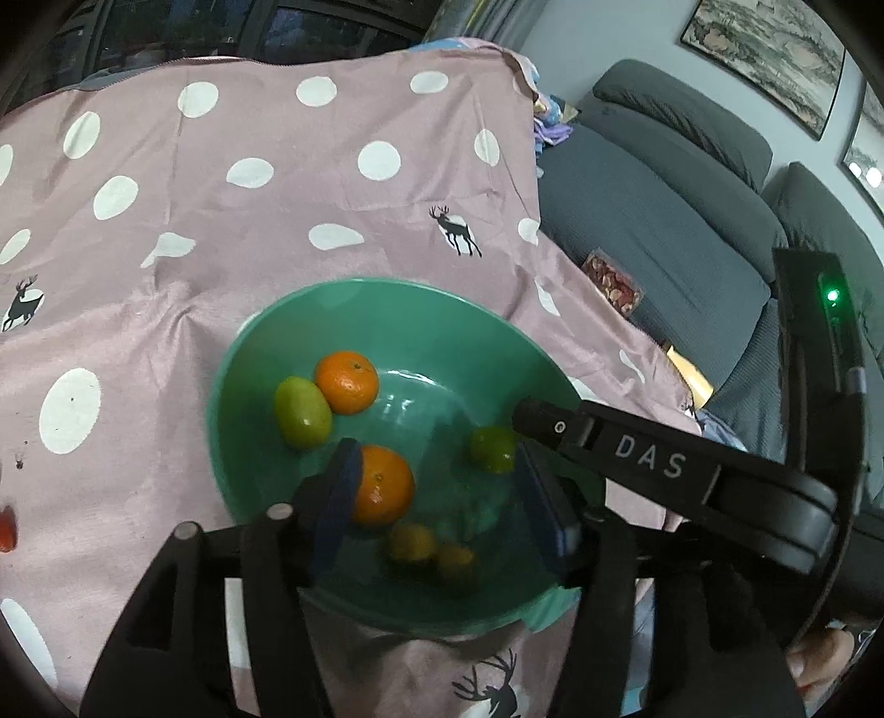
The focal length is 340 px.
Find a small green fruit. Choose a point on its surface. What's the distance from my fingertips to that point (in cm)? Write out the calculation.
Where the fingertips would meet: at (442, 450), depth ≈ 13.1 cm
Small green fruit: at (492, 448), depth ≈ 21.4 cm
Forward = object depth − fingertip depth = 21.4 − 13.1 = 8.3 cm
Right of the fingertips ≈ 3.2 cm
Down from the fingertips ≈ 2.1 cm
Distance = √(forward² + right² + down²) = √(8.3² + 3.2² + 2.1²) = 9.1 cm
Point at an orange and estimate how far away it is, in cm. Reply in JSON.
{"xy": [347, 381], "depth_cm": 20.2}
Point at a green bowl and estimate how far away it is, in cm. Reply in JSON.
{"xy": [266, 343], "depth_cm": 16.0}
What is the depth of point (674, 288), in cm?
52.5
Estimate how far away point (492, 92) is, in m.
0.453
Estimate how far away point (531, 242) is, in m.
0.568
